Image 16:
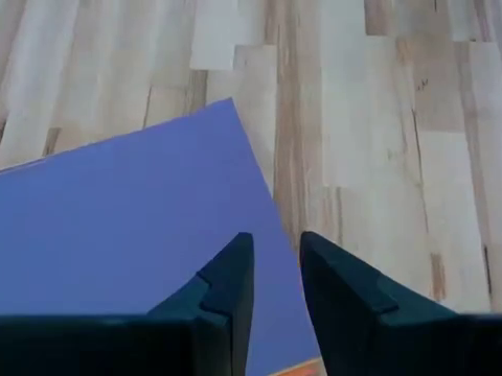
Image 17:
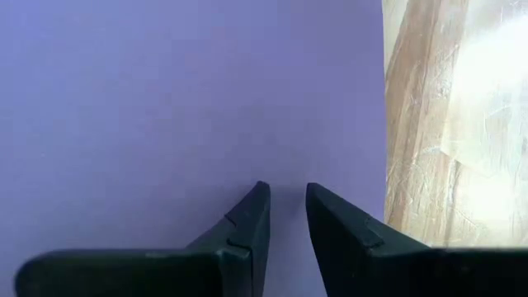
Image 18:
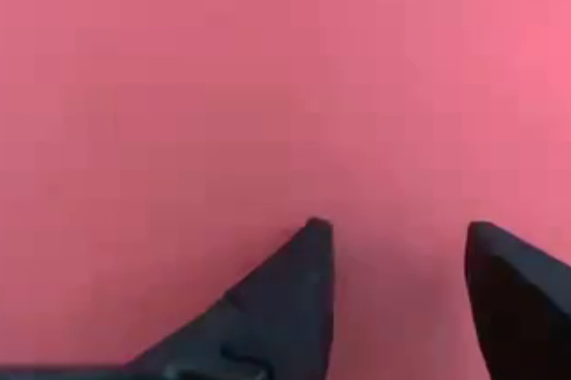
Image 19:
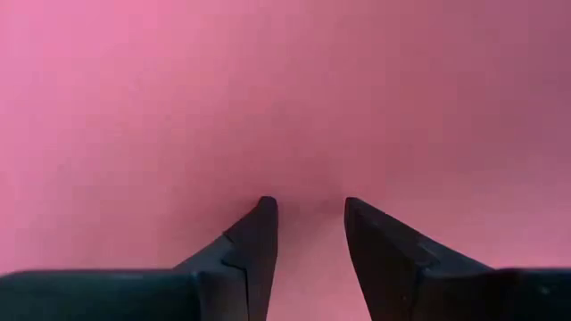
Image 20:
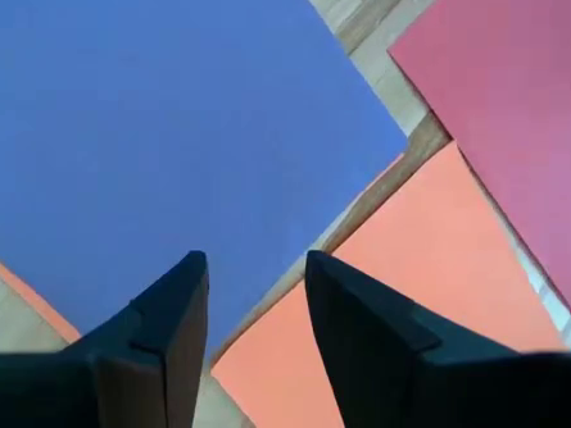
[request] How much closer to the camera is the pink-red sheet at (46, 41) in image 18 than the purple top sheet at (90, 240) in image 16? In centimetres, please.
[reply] 19.2 centimetres
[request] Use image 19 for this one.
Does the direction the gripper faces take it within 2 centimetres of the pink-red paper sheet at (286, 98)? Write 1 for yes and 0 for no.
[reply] 0
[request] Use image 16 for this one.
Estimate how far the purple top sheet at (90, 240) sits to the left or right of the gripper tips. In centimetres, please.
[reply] Left: 15.0 centimetres
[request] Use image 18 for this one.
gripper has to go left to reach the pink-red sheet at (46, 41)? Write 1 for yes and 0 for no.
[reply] 1
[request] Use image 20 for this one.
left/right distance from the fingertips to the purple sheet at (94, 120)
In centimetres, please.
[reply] Left: 8.1 centimetres
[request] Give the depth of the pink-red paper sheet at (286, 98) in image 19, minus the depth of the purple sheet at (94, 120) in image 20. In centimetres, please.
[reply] -12.3 centimetres
